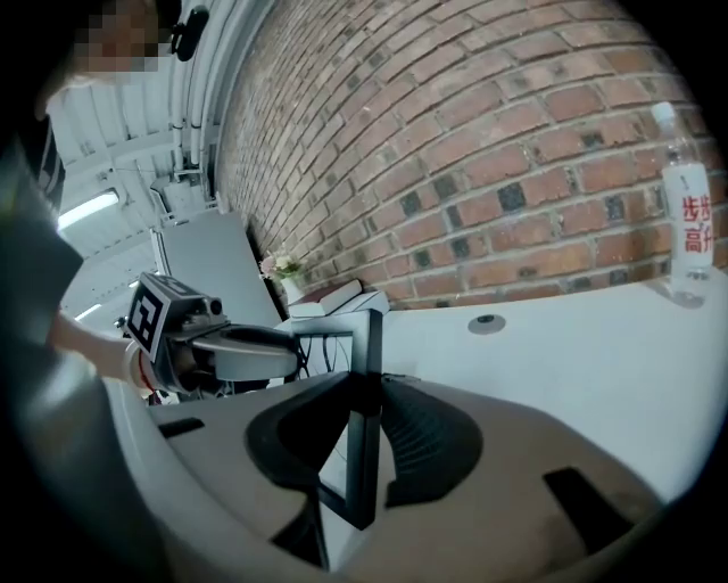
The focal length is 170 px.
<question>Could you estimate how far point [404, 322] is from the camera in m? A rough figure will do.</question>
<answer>0.37</answer>
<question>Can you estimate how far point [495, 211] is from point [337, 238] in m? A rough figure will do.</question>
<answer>0.41</answer>
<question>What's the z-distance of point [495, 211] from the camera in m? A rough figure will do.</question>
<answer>0.23</answer>
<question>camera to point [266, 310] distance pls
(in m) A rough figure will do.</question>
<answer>0.97</answer>
